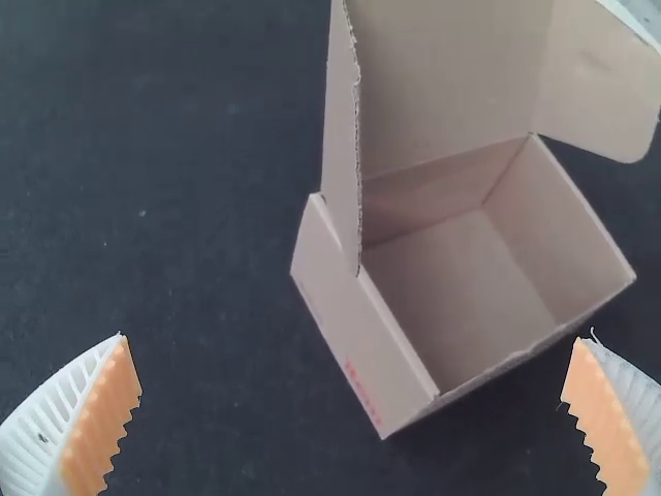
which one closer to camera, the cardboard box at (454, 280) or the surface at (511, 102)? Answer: The nearer one is the surface at (511, 102).
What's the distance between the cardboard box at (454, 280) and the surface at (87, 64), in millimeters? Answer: I'd say 372 mm.
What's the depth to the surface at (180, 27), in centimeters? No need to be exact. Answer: Approximately 49 cm.
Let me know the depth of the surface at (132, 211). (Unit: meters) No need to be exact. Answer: It's about 0.37 m away.
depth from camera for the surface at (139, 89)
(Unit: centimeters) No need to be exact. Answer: 43 cm from the camera.
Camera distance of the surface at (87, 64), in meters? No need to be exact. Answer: About 0.44 m.
